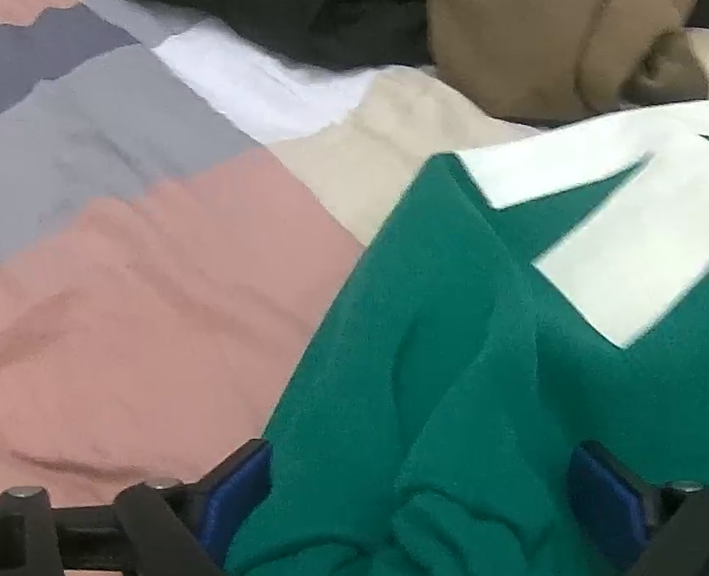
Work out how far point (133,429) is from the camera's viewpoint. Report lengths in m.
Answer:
0.199
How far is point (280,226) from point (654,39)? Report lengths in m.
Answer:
0.199
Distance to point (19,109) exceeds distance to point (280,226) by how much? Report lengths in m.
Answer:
0.096
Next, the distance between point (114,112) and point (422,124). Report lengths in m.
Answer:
0.179
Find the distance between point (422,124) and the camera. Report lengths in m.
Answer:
0.297
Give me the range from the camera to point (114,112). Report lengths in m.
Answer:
0.339
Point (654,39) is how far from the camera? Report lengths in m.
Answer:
0.266
